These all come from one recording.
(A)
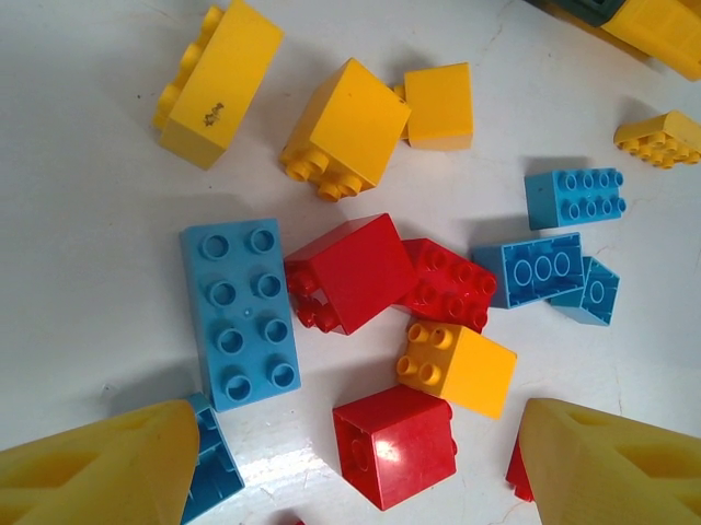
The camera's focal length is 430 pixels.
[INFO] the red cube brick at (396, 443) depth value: 16.4 cm
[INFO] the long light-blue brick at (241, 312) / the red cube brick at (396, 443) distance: 7.8 cm
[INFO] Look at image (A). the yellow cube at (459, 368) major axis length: 4.9 cm
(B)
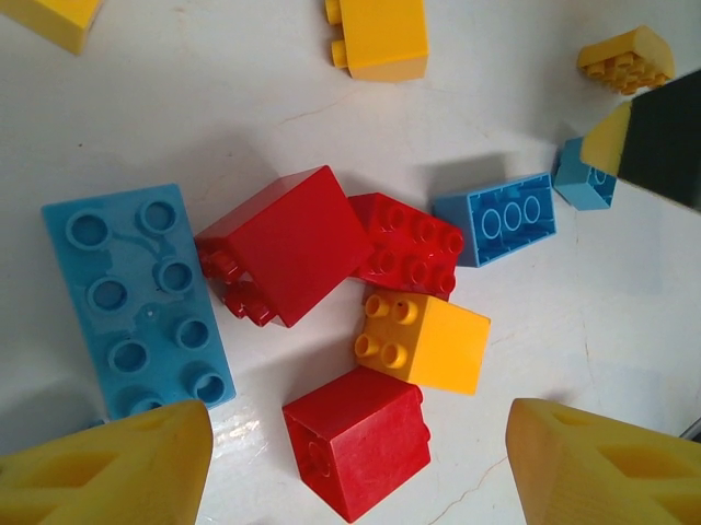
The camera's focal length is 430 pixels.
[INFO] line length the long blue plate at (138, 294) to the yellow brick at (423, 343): 9.3 cm
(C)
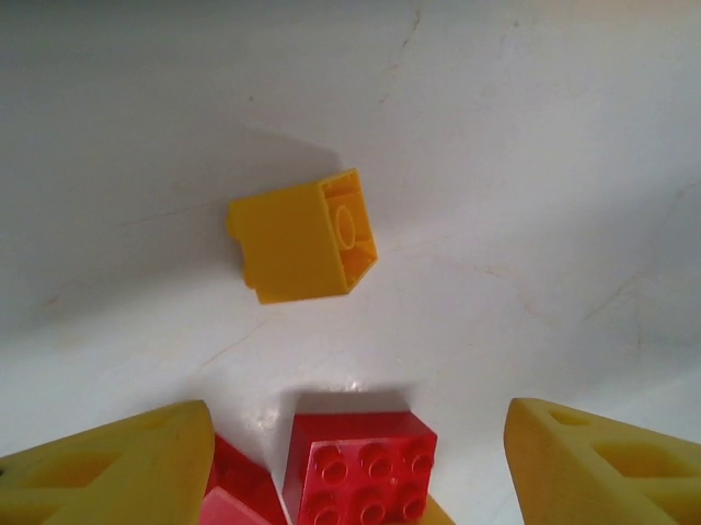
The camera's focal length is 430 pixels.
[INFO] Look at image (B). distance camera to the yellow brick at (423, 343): 15.2 cm
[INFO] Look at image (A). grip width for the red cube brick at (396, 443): 4.9 cm
